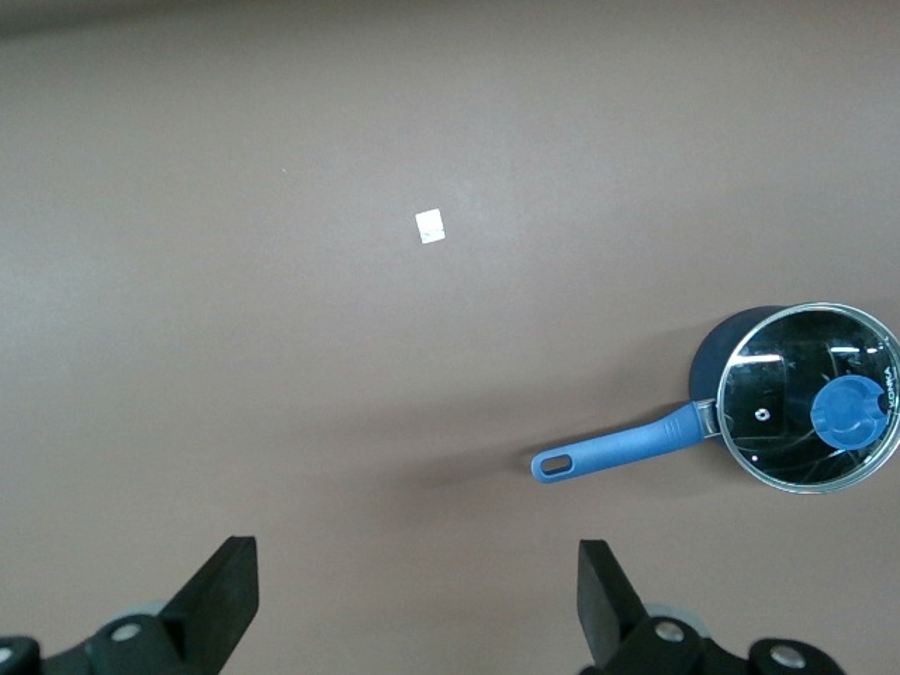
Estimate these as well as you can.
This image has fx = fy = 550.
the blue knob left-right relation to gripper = Right.
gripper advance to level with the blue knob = 27 centimeters.
